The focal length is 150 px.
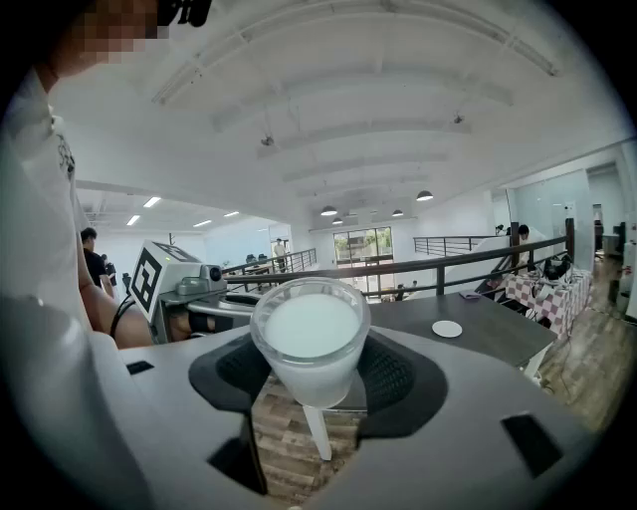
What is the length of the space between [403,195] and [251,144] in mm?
6511

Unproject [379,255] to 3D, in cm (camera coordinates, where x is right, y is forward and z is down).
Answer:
(346.4, 800.6, 26.2)

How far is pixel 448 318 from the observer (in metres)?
0.688

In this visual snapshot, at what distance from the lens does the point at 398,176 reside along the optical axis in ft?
16.409

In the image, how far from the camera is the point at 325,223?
26.312 feet

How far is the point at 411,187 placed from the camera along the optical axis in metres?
5.531

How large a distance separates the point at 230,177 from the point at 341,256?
6901 millimetres

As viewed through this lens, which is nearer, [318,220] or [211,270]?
[211,270]

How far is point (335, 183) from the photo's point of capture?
18.238 ft

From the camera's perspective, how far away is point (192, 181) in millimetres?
1924

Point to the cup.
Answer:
(309,339)

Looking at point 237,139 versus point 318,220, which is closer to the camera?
point 237,139

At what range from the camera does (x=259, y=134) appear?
2614 mm

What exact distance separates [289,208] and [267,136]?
3.553 metres

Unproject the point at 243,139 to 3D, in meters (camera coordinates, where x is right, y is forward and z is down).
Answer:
(-1.594, 2.605, -2.385)

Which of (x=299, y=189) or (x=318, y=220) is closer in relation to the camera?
(x=299, y=189)

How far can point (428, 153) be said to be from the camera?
352.1 cm

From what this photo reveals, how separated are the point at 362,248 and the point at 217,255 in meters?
7.380
